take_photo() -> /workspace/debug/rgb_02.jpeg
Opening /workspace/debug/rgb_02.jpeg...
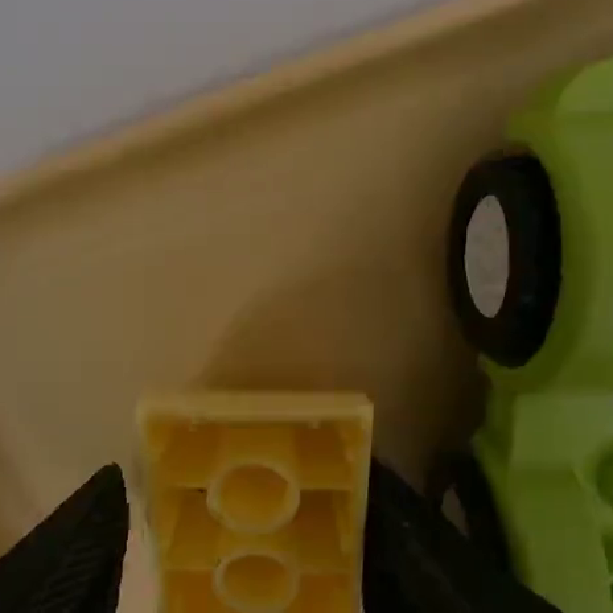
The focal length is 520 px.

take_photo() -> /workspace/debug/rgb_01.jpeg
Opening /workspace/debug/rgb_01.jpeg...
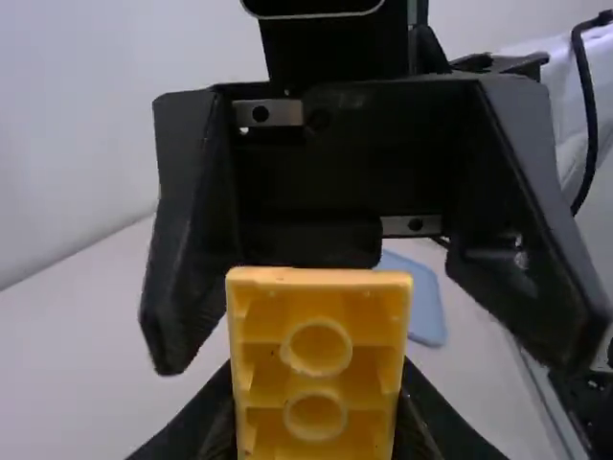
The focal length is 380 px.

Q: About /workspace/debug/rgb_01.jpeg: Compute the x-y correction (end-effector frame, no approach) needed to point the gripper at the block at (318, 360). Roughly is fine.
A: Right 0 cm, then up 2 cm
